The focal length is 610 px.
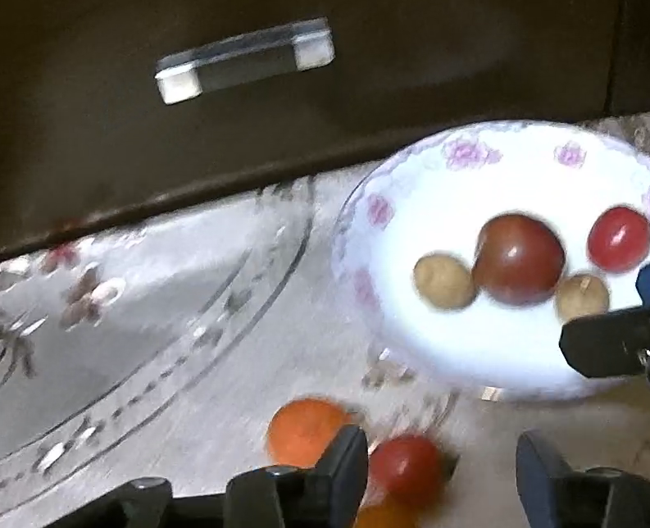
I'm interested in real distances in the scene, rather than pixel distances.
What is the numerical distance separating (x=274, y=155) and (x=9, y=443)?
22.2cm

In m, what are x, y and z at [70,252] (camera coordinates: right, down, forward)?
(-0.161, -0.009, 0.362)

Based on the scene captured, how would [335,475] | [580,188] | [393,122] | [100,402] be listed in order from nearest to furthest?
[335,475] → [100,402] → [580,188] → [393,122]

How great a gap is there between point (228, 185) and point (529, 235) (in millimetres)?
191

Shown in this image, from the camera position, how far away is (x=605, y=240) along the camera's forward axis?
26.5 centimetres

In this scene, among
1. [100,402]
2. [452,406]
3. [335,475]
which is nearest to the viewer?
[335,475]

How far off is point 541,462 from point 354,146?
279mm

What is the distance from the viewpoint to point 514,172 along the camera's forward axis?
12.98 inches

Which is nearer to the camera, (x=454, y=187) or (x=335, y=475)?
(x=335, y=475)

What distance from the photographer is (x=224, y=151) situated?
354 mm

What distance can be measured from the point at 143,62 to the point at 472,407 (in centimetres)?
24.2

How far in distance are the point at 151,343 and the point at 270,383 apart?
0.073m

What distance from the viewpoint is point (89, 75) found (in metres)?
0.306

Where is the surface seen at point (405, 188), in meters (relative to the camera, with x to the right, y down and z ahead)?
(0.043, -0.040, 0.325)

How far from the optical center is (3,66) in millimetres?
289

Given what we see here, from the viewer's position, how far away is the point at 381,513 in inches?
7.82

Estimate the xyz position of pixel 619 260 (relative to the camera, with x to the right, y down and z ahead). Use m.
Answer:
(0.138, -0.003, 0.264)

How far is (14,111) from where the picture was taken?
1.013 feet

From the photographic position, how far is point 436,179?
0.331 m

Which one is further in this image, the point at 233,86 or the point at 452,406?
the point at 233,86

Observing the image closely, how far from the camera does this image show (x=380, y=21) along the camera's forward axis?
0.315 meters

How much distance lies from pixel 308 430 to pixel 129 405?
0.105m
